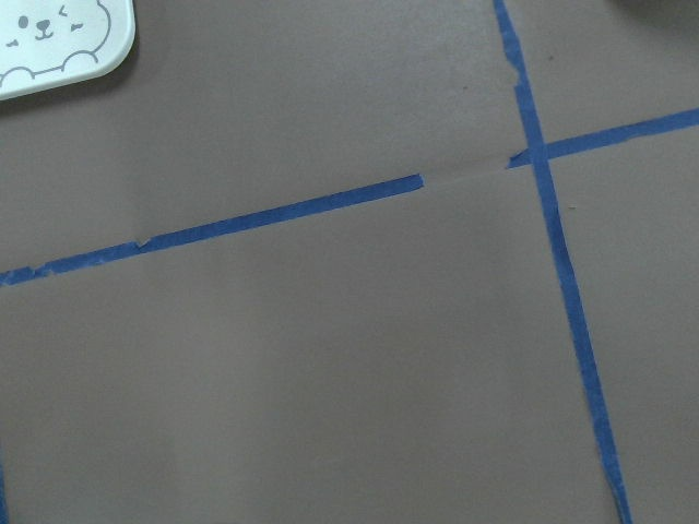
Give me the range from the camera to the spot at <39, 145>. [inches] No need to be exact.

14 in

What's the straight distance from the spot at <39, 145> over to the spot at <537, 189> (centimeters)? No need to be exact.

34 cm

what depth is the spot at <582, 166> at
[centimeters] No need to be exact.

31 cm

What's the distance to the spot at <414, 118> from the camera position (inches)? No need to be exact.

13 in

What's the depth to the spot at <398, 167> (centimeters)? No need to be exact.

32 cm

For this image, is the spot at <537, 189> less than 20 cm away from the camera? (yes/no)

No

